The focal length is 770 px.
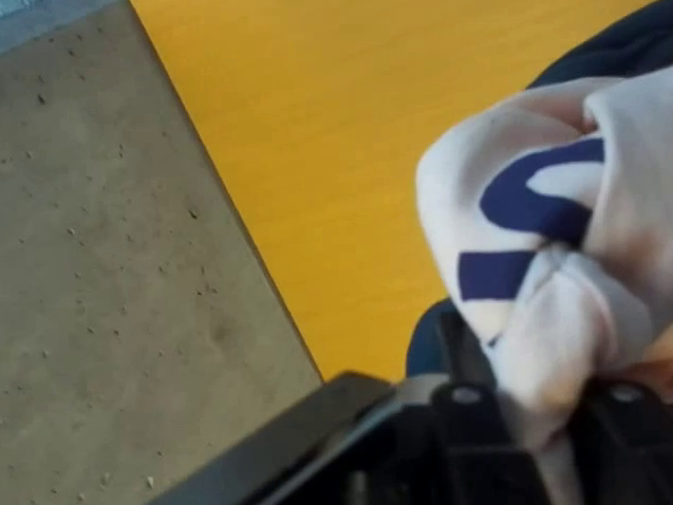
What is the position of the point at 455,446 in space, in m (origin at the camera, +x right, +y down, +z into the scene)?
(0.017, 0.027, 0.107)

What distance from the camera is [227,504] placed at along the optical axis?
0.100 m

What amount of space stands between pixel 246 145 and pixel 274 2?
0.428 ft

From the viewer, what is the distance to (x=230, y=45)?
670mm

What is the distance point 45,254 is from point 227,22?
254 mm

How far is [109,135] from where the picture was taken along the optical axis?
611mm

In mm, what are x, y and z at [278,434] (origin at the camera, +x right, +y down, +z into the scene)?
(-9, 28, 118)

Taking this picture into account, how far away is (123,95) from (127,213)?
0.100 m

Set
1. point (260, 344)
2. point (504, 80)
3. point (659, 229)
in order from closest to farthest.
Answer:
point (659, 229), point (504, 80), point (260, 344)

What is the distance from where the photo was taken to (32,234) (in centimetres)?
52.8

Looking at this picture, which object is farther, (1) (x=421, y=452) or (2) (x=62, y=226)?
(2) (x=62, y=226)

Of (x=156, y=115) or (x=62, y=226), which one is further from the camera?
(x=156, y=115)

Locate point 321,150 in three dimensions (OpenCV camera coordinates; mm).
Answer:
(-13, -90, 693)

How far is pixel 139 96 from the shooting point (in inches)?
25.70

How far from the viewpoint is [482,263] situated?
0.493 feet

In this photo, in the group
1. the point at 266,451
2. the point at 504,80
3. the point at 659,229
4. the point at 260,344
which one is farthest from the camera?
the point at 260,344

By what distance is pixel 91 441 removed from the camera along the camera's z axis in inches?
20.57

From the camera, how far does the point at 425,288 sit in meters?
0.730

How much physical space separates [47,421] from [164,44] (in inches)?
13.54

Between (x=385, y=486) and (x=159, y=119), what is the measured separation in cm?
58.6

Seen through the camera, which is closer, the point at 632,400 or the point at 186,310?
the point at 632,400

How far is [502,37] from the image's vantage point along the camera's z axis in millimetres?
604

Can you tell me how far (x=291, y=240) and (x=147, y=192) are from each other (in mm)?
162
